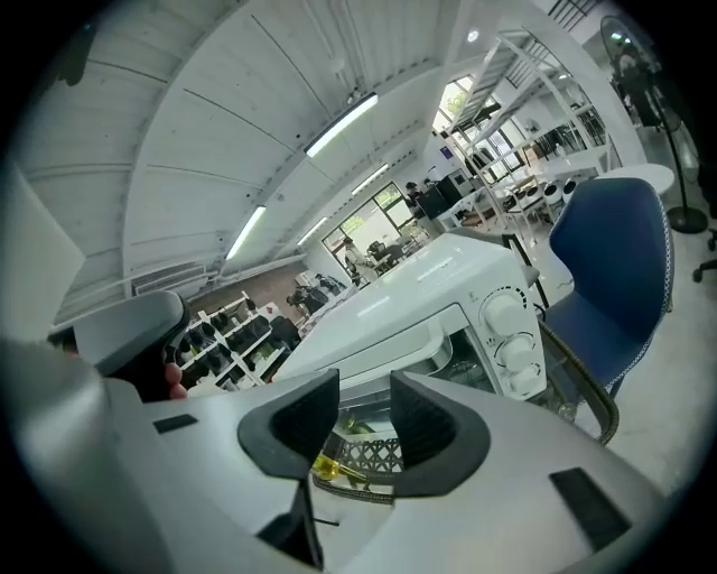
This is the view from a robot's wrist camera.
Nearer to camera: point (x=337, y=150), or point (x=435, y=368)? point (x=435, y=368)
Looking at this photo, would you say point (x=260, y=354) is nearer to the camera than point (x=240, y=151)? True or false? false
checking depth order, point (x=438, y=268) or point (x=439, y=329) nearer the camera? point (x=439, y=329)
